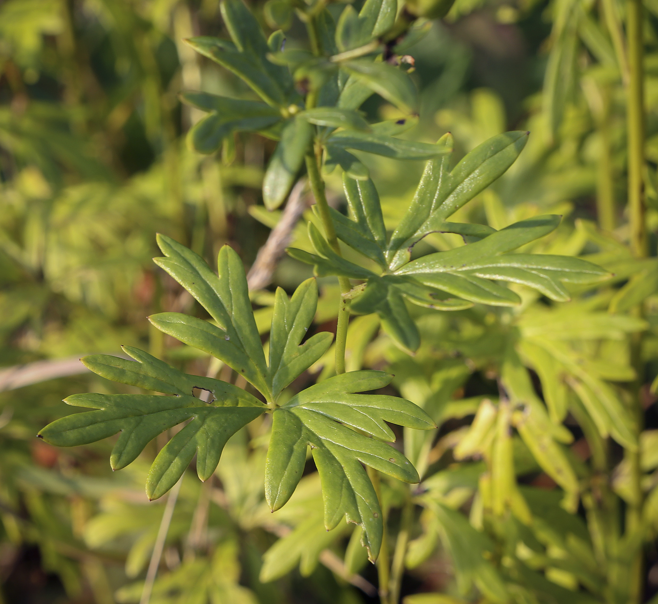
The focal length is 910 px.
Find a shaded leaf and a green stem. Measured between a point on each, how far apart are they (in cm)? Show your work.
Shaded leaf: at (286, 162), depth ≈ 18.7 cm
Green stem: at (335, 248), depth ≈ 22.0 cm
Offset in the image plane ≈ 1.9 cm
Depth offset = 22.0 - 18.7 = 3.3 cm
Total distance = √(offset in the image plane² + depth offset²) = √(1.9² + 3.3²) = 3.8 cm
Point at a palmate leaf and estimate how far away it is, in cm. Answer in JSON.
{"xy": [233, 407], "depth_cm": 21.9}
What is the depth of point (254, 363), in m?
0.226
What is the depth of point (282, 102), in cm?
20.0
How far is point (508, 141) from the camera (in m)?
0.216
